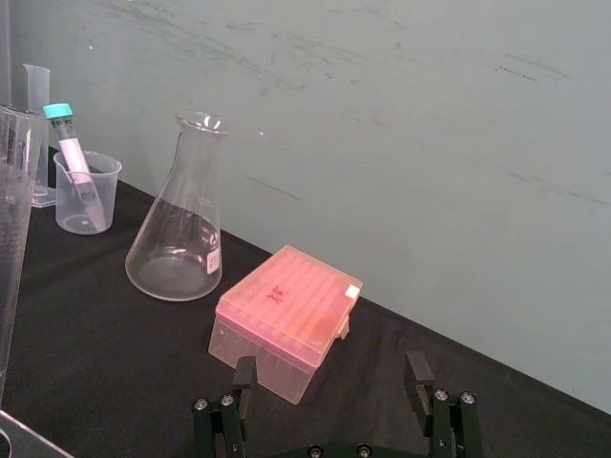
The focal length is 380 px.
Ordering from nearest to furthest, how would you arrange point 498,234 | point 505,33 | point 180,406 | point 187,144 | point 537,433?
point 180,406 → point 187,144 → point 537,433 → point 505,33 → point 498,234

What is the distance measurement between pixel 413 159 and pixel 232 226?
15.23 inches

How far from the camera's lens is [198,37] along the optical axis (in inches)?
26.68

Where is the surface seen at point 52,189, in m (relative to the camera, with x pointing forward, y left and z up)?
(0.414, 0.285, 0.051)

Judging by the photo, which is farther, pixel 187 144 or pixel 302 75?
pixel 302 75

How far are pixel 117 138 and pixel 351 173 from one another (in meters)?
0.523

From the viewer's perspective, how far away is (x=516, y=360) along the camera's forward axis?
671 millimetres

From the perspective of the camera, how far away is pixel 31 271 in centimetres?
30.7

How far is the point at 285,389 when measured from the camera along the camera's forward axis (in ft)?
0.894

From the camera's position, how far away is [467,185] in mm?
605

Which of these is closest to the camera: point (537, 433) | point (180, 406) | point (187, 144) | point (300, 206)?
point (180, 406)

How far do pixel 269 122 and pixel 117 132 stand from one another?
0.364 m

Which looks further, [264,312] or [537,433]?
[537,433]

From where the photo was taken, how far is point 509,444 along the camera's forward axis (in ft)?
1.035

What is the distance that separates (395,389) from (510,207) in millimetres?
403

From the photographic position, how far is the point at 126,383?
250 mm

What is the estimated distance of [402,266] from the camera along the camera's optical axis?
68.7 centimetres

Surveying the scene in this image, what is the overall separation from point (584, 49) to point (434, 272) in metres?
0.388

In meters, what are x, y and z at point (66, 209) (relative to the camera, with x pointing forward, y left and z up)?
(0.356, 0.232, 0.025)

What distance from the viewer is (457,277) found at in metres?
0.658

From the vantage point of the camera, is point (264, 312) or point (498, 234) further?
point (498, 234)

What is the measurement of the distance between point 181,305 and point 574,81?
584mm

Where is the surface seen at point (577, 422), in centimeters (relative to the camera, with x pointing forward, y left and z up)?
(37.0, -26.6, -18.6)
